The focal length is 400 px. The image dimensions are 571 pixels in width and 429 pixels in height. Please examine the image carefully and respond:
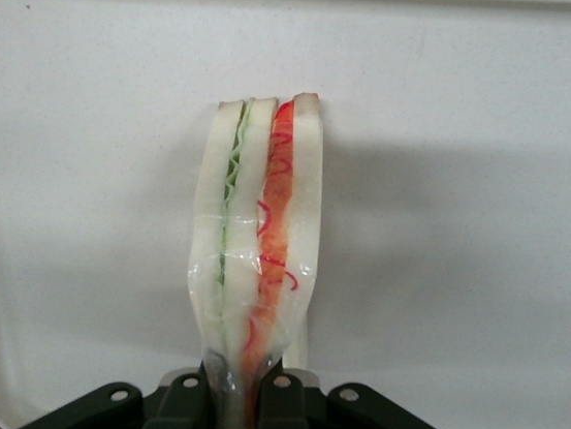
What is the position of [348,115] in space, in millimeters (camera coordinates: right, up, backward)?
(30, 47, -191)

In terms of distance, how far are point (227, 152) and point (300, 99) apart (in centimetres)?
4.8

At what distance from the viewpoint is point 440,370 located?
0.770 feet

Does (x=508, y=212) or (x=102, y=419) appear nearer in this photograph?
(x=102, y=419)

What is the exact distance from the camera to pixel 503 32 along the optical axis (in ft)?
0.586

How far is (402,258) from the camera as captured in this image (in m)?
0.213

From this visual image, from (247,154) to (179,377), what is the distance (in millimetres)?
82

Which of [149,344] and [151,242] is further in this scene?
[149,344]

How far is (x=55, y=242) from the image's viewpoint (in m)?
0.215

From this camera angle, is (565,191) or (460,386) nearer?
(565,191)

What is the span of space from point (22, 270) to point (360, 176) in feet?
0.635

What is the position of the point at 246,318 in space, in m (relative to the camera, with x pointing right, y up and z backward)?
(-0.012, -0.033, -0.126)

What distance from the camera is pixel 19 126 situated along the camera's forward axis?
0.196m

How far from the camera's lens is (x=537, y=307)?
220mm

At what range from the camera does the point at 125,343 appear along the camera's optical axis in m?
0.235

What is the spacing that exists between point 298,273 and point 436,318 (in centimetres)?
12.7

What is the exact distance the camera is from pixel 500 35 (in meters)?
0.179
